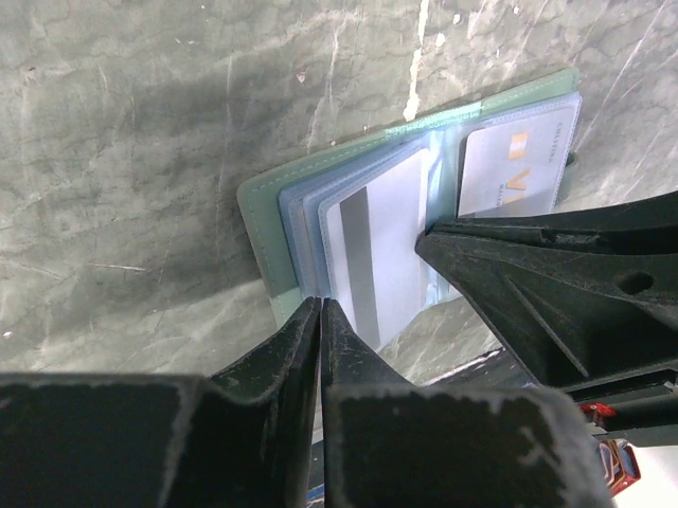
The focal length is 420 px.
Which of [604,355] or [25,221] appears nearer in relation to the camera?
[25,221]

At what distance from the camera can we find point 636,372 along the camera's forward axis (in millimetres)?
135

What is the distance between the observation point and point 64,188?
11.0cm

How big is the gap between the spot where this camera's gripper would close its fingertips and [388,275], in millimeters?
33

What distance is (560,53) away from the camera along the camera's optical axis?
0.577 ft

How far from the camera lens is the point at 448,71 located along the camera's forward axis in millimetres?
152

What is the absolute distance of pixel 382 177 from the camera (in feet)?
0.47

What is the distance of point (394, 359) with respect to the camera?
234 mm

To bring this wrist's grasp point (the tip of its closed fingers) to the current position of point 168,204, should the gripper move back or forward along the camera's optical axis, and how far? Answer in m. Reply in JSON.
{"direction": "back", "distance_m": 0.023}

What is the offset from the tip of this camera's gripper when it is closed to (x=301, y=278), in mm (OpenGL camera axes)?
(-15, 11, -5)

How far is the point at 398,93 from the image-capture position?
0.480 ft

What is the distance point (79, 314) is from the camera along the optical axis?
13.0 cm

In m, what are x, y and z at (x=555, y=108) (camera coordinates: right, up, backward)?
(0.090, 0.062, -0.171)

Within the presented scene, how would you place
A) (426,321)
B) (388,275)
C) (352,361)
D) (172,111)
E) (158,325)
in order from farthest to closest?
(426,321), (388,275), (158,325), (172,111), (352,361)

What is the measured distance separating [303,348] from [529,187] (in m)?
0.14

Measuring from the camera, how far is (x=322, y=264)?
0.471 ft

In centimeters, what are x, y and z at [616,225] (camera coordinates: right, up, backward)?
(9.4, 1.0, -13.9)

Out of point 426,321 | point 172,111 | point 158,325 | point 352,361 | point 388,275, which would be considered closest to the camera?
point 352,361

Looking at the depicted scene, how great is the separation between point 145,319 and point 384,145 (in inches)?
4.10

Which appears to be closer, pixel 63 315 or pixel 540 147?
pixel 63 315

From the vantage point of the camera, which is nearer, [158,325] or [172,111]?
[172,111]

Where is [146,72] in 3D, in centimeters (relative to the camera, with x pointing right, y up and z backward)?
(-4.9, 4.8, -10.6)

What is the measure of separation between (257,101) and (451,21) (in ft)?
0.24

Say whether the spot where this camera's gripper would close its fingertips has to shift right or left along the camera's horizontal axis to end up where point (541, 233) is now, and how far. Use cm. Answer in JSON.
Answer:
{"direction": "right", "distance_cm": 7.4}

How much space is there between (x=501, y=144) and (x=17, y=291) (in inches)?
6.90

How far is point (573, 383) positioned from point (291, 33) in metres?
0.16

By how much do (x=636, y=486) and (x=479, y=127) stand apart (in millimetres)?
848
